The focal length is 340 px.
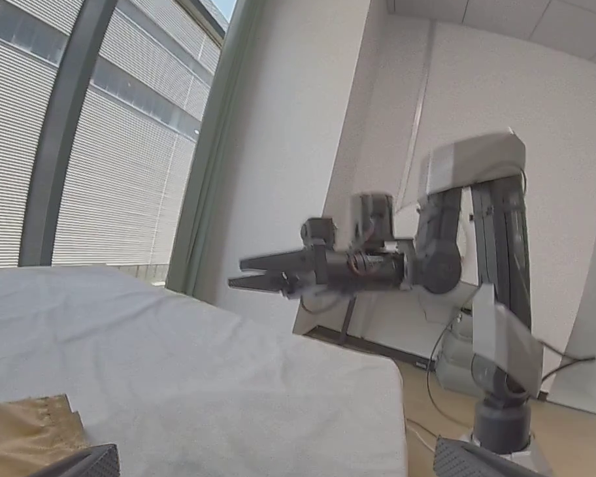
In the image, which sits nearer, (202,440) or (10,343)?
(202,440)

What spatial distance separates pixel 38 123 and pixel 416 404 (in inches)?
98.60

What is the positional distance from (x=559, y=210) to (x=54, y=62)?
3419 mm

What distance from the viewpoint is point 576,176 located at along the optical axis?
2.363 meters

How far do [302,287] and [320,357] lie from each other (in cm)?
75.6

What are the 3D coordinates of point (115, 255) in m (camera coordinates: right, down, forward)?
(-0.997, 0.079, 1.708)

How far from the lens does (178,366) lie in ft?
2.325

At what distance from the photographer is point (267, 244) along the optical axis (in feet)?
7.075

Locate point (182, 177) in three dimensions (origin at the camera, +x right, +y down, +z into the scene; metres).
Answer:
(-0.764, -0.418, 2.176)

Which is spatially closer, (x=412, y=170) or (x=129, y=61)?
(x=129, y=61)

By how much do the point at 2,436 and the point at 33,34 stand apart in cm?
153.1

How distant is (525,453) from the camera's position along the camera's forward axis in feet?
1.196

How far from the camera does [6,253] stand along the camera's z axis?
3.770ft

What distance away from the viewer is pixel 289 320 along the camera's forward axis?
6.958 ft

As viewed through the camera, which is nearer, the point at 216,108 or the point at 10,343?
the point at 10,343

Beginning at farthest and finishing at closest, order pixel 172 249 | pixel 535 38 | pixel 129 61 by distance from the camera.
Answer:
1. pixel 535 38
2. pixel 172 249
3. pixel 129 61

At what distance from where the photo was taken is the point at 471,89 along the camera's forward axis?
2.613m

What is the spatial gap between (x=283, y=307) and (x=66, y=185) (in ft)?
4.635

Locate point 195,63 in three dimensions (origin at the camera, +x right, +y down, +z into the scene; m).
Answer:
(-0.655, -1.171, 2.067)

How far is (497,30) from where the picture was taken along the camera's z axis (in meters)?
2.505

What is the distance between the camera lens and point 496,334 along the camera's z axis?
387 millimetres

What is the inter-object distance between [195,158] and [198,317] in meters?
1.253

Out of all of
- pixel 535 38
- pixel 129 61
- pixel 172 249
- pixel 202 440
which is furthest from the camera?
pixel 535 38
